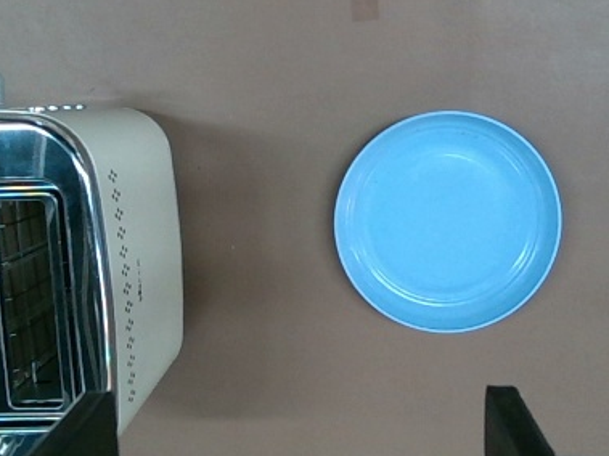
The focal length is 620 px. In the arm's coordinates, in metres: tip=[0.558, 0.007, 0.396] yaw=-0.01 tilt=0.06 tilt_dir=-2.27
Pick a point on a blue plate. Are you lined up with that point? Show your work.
Blue plate: at (447, 207)
Where the gripper would land: (348, 180)
Gap right in the picture ≈ 0.088 m
Gap up in the picture ≈ -0.028 m
Picture right, in the arm's axes = (cos(yaw), sin(yaw)) = (cos(-0.01), sin(-0.01)) = (1.000, -0.010)
Picture up, in the arm's axes = (-sin(yaw), cos(yaw)) = (0.010, 1.000)
Move = gap right · picture right + gap up · picture up = 0.088 · (1.000, -0.010) + (-0.028) · (0.010, 1.000) = (0.088, -0.029) m
New position = tip + move = (0.558, 0.007) + (0.088, -0.029) = (0.646, -0.022) m
Length of the move = √(0.088² + (-0.029)²) = 0.093 m
Lined up (within 0.02 m)? 0.093 ≥ 0.02, so no
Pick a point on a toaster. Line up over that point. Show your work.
Toaster: at (61, 188)
Where the gripper would land: (348, 180)
Gap right in the picture ≈ -0.174 m
Gap up in the picture ≈ 0.022 m
Picture right, in the arm's axes = (cos(yaw), sin(yaw)) = (cos(-0.01), sin(-0.01)) = (1.000, -0.010)
Picture up, in the arm's axes = (-sin(yaw), cos(yaw)) = (0.010, 1.000)
Move = gap right · picture right + gap up · picture up = -0.174 · (1.000, -0.010) + 0.022 · (0.010, 1.000) = (-0.174, 0.024) m
New position = tip + move = (0.558, 0.007) + (-0.174, 0.024) = (0.384, 0.031) m
Length of the move = √((-0.174)² + 0.024²) = 0.176 m
Lined up before the move (within 0.02 m)? 0.176 ≥ 0.02, so no
